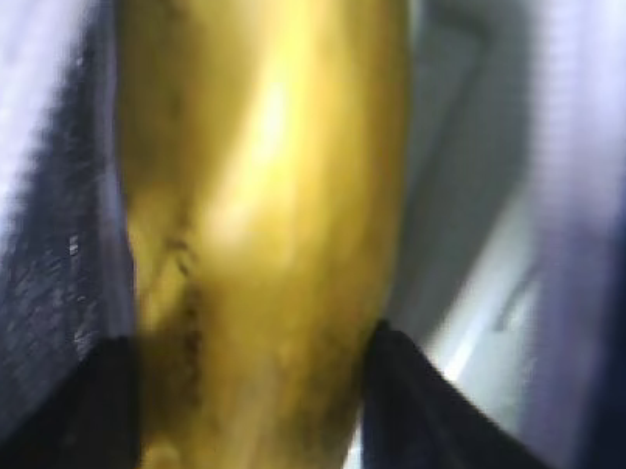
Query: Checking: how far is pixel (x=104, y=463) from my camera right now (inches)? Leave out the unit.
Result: 3.8
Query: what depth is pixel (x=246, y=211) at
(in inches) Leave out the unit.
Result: 3.5
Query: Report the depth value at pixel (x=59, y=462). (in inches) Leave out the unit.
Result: 3.2
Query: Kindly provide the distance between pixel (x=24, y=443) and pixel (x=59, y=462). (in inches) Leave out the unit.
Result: 0.2
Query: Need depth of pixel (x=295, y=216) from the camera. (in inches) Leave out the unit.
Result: 3.5
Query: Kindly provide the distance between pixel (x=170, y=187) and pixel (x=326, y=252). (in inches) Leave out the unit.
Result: 0.8
